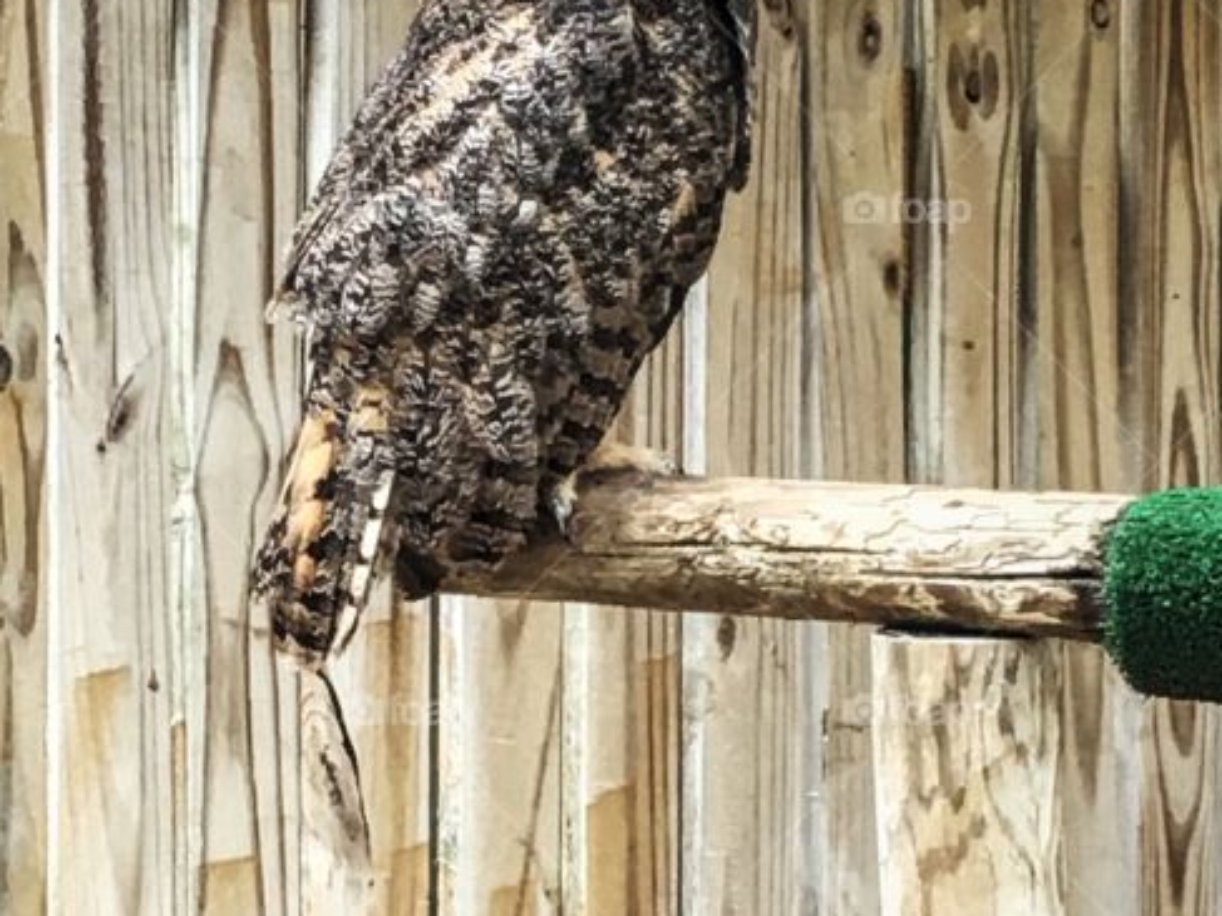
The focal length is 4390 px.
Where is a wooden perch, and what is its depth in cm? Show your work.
Location: (829, 553)
Endpoints: (450, 578), (1100, 560)
Size in the image = √((1100 − 450)² + (578 − 560)²) = 650 px
Real size ≈ 29.7 cm
Depth = focal length × real size / size in the image = 4390 × 29.7 / 650 = 200.6 cm
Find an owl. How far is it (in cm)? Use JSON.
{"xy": [525, 166], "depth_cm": 224.3}
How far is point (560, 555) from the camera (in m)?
2.18
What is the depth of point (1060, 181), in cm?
260.9
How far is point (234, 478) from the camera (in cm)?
227.0
